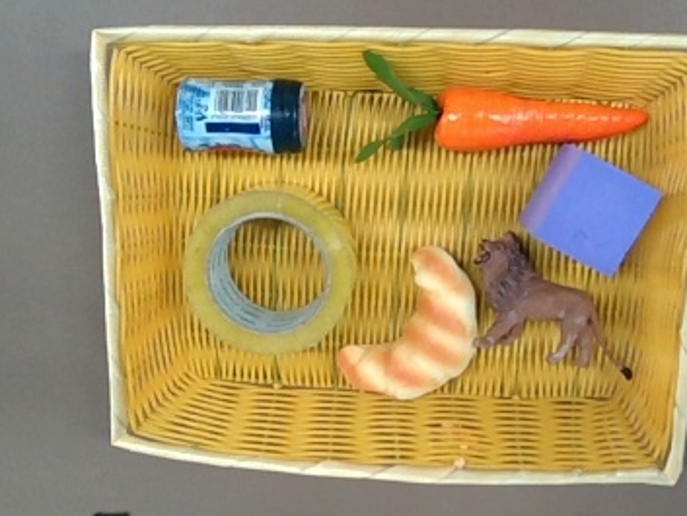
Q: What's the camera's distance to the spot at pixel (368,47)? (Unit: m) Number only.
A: 0.456
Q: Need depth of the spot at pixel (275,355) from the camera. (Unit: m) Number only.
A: 0.562
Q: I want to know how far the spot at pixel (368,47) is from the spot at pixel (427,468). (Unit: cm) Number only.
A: 27.5
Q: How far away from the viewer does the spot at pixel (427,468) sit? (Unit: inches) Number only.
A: 19.7
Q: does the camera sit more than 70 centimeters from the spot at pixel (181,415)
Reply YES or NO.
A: NO.
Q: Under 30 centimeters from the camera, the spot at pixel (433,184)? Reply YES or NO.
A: NO.
